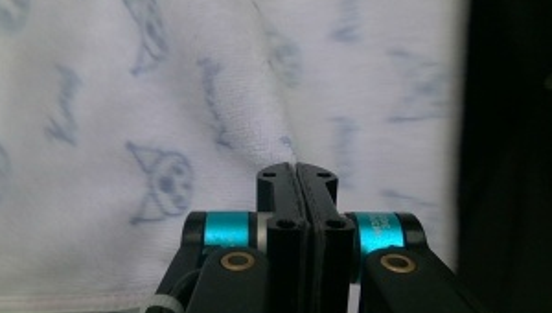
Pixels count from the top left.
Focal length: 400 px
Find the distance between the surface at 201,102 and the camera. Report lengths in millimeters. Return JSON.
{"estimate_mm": 132}
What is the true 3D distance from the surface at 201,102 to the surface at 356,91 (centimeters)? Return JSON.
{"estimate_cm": 5.7}
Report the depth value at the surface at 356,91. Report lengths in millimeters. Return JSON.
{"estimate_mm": 151}
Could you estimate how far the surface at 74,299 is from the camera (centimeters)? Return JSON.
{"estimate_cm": 11.2}
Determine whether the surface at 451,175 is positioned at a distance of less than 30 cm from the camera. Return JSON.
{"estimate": true}
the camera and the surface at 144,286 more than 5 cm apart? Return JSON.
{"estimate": true}
